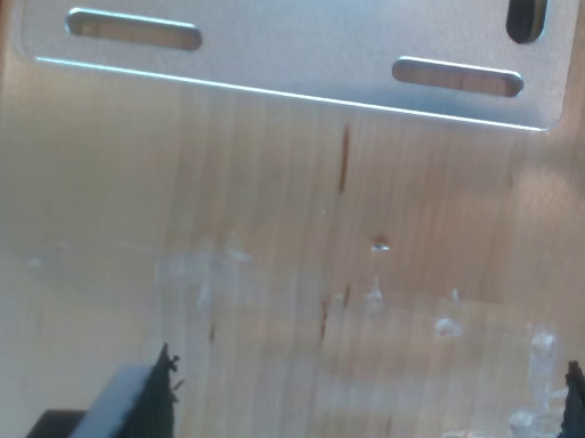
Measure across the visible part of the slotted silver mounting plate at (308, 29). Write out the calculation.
Physical size ~ 12.8 cm
Opposite edges: (24, 31), (574, 31)
Apparent size = 574 - 24 = 550 px
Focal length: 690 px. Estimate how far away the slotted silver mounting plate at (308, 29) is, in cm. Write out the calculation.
Depth = focal length * physical size / apparent size = 690 * 12.8 / 550 = 16.1 cm
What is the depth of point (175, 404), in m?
0.18
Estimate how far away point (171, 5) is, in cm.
16.2
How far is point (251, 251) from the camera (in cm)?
17.4
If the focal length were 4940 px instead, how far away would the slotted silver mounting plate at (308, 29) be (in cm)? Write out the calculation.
Depth = focal length * physical size / apparent size = 4940 * 12.8 / 550 = 115.0 cm
